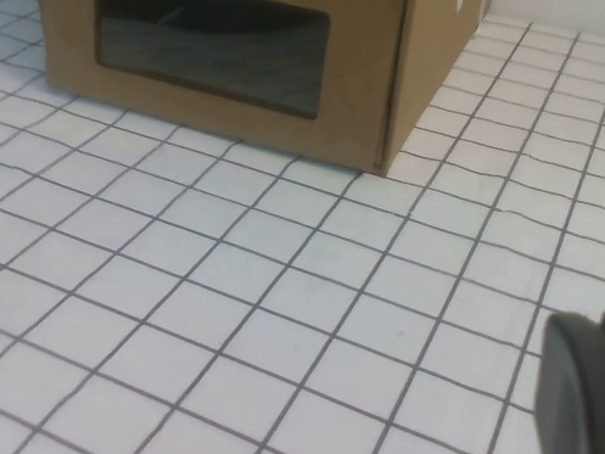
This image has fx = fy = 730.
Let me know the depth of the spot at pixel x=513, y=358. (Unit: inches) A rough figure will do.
That's 16 inches.
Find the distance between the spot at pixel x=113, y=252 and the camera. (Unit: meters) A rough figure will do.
Close to 0.45 meters.
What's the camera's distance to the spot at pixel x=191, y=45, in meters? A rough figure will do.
It's roughly 0.53 meters from the lens.
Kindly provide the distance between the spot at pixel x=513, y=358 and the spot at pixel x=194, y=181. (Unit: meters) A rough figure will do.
Straight line: 0.24 meters.
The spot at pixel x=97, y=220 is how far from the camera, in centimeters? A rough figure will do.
The spot at pixel x=97, y=220 sits about 47 centimeters away.
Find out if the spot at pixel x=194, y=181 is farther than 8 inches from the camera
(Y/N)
Y.
